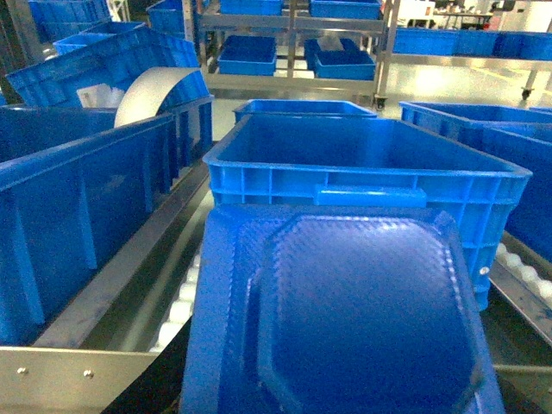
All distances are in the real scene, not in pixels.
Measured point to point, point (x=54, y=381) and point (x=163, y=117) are 45 cm apart.
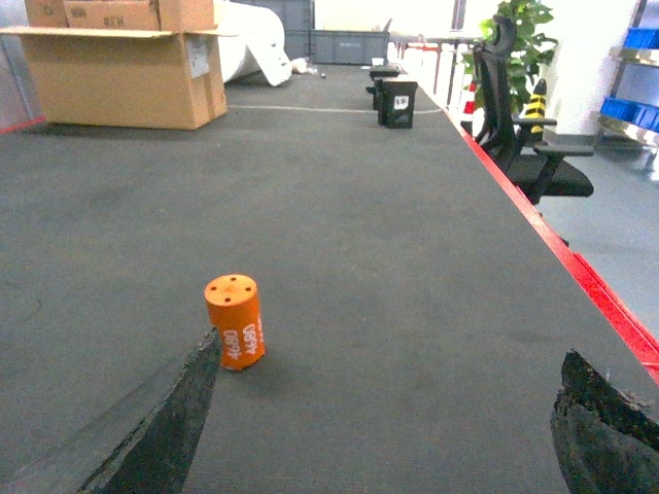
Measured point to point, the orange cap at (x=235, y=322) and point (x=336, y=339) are 11 cm apart.
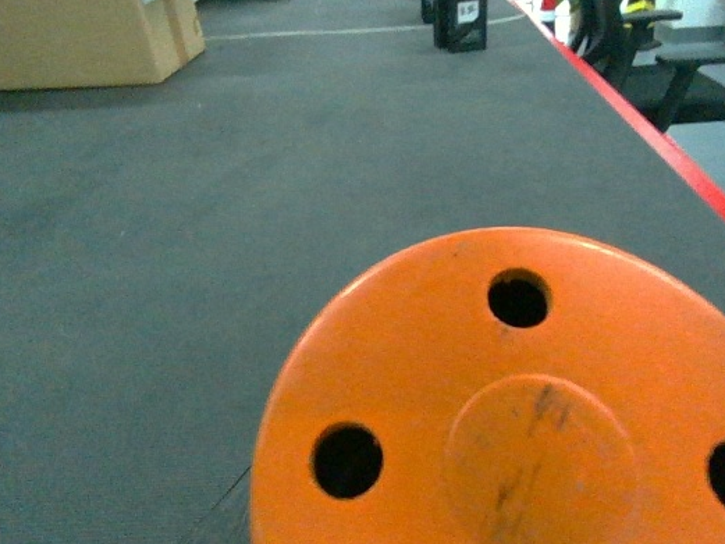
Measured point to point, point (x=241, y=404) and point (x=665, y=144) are 62 cm apart.
